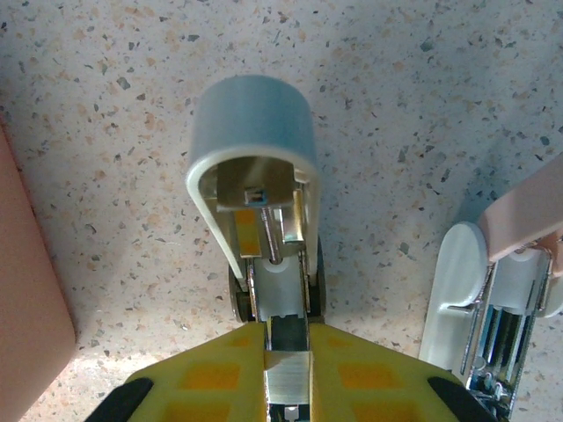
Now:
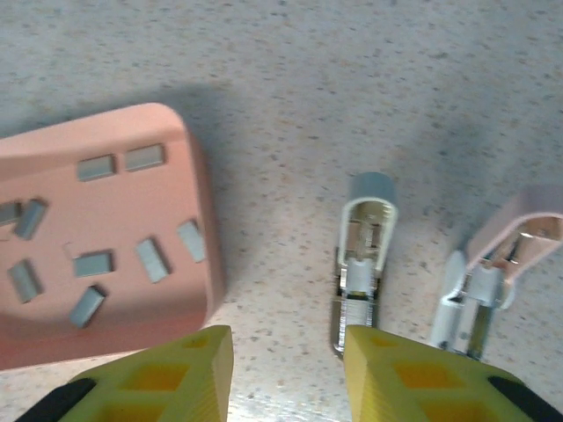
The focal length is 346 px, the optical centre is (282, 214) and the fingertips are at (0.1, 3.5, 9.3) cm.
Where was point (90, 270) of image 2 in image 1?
out of view
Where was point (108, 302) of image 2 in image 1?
out of view
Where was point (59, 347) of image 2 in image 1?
out of view
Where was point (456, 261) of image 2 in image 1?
[464, 242]
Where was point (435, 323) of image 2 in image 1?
[427, 340]
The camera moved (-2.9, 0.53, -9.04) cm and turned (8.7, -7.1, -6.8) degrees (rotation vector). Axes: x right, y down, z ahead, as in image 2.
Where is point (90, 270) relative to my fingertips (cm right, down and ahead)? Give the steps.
Same point in image 1: out of view, so can't triangulate
Estimated depth ≈ 22.8 cm
Right of the camera = (x - centre x) · depth / focal length = (90 - 282) · 22.8 / 346 = -12.7 cm
Down from the camera = (y - centre y) · depth / focal length = (270 - 214) · 22.8 / 346 = 3.7 cm
Offset = (right, down, depth) - fingertips = (-12.7, 3.7, 22.8) - (0.1, 3.5, 9.3) = (-12.8, 0.2, 13.5) cm
If I closed now, would that point be between the fingertips? no
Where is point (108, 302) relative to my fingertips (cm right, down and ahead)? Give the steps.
Same point in image 1: out of view, so can't triangulate
Estimated depth ≈ 22.6 cm
Right of the camera = (x - centre x) · depth / focal length = (108 - 282) · 22.6 / 346 = -11.4 cm
Down from the camera = (y - centre y) · depth / focal length = (302 - 214) · 22.6 / 346 = 5.7 cm
Offset = (right, down, depth) - fingertips = (-11.4, 5.7, 22.6) - (0.1, 3.5, 9.3) = (-11.5, 2.2, 13.3) cm
If I closed now, would that point be between the fingertips? no
